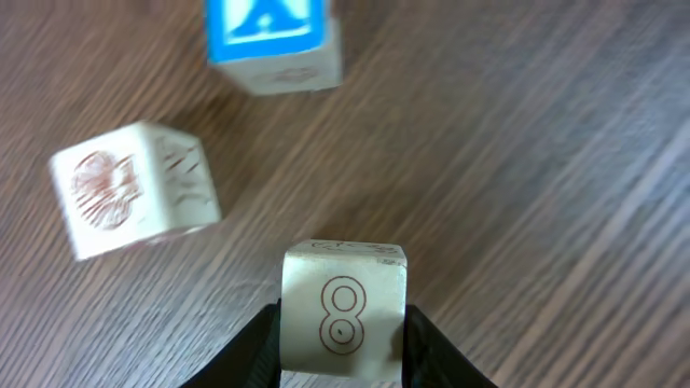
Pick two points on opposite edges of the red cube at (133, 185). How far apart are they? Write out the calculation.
Real span ≈ 3.0 cm
Edges: (118, 128), (148, 238)
Span in the image = sqrt((148 - 118)^2 + (238 - 128)^2) = 114 px
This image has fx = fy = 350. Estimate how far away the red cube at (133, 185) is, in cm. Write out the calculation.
Distance from the camera = focal length * real span / span in the image = 350 * 3.0 / 114 = 9.2 cm
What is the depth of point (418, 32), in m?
0.111
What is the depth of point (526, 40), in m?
0.106
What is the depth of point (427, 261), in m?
0.110
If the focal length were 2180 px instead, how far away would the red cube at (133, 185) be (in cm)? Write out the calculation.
Distance from the camera = focal length * real span / span in the image = 2180 * 3.0 / 114 = 57.4 cm
